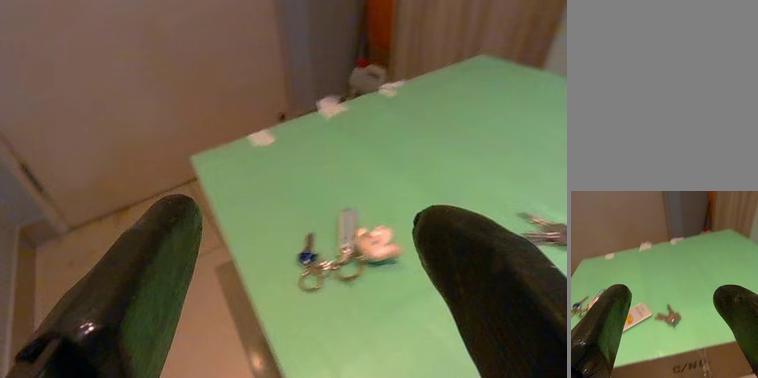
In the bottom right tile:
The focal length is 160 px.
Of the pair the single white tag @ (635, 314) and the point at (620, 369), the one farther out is the single white tag @ (635, 314).
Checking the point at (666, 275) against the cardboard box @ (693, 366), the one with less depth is the cardboard box @ (693, 366).
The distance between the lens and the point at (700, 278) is 41.4 cm.
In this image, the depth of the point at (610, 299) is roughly 7.6 cm.
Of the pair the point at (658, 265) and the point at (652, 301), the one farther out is the point at (658, 265).
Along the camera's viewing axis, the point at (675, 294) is 38.0 cm out.
